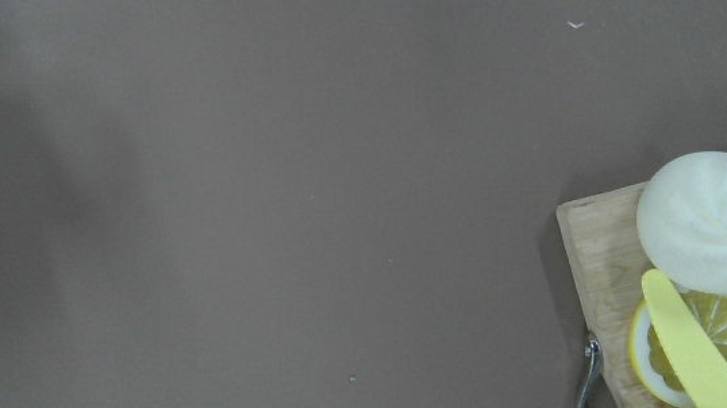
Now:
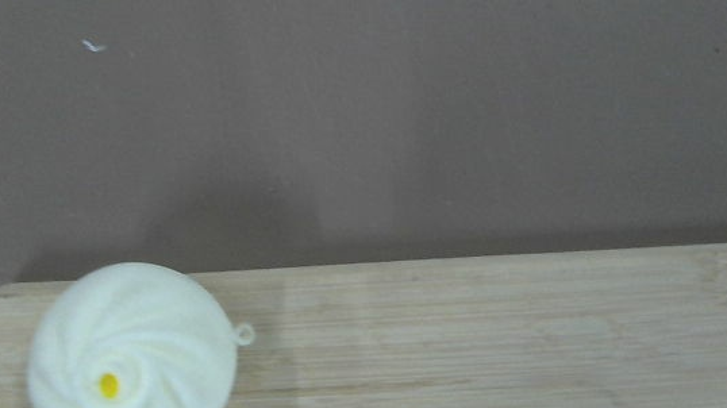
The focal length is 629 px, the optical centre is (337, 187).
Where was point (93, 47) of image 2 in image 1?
[575, 25]
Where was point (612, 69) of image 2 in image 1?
out of view
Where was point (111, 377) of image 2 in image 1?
out of view
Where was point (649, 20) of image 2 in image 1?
out of view
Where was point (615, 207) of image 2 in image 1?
out of view
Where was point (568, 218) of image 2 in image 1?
out of view
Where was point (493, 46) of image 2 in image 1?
out of view
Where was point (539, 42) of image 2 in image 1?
out of view
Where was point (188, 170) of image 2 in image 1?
[664, 97]
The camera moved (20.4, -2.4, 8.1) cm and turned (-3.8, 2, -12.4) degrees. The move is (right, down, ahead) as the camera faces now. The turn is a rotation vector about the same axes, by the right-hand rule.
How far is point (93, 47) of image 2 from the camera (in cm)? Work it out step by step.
In image 1: (575, 25)
Lens distortion: small
Without the rotation = (575, 25) rotated by (3.8, -2, 12.4) degrees = (588, 36)
Disparity in x = 588 − 93 = 495 px
Pixels from centre = 588 − 337 = 251 px
Depth = (focal length × move right − pixels from centre × move ahead) / disparity = (629 × 20.4 − 251 × 8.1) / 495 = (12831.6 − 2033.1) / 495 = 10798.5 / 495 = 21.8 cm
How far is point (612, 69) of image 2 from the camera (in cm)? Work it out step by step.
In image 1: out of view, so can't triangulate
Depth by eye ≈ 22.3 cm
